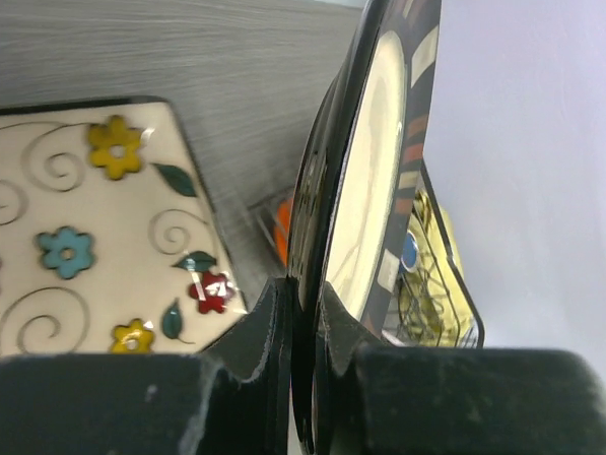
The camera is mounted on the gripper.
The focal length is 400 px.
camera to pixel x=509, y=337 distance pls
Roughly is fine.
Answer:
888 millimeters.
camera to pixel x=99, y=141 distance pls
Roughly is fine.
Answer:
295 millimeters.
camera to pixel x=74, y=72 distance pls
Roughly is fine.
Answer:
298 millimeters.
